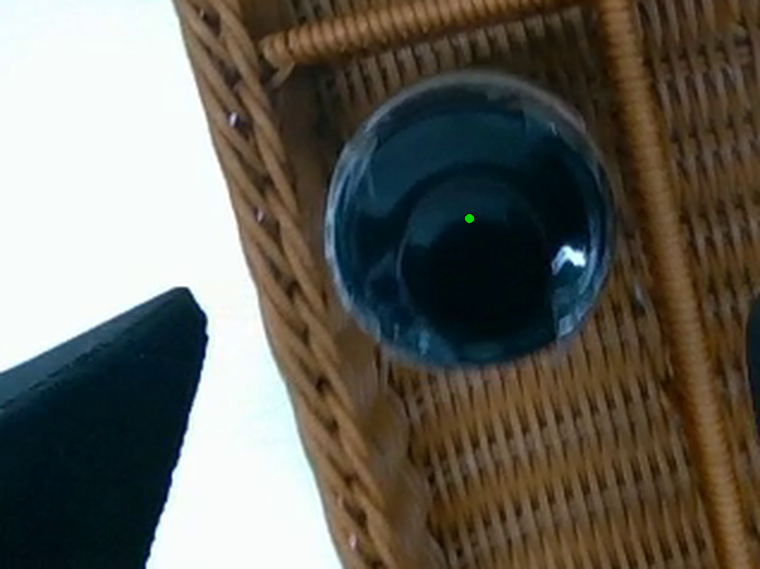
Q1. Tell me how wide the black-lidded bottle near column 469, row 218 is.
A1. From the image, the width of the black-lidded bottle near column 469, row 218 is estimated at 5.6 centimetres.

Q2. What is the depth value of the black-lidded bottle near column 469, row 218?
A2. The distance between the lens and the black-lidded bottle near column 469, row 218 is 17.0 centimetres.

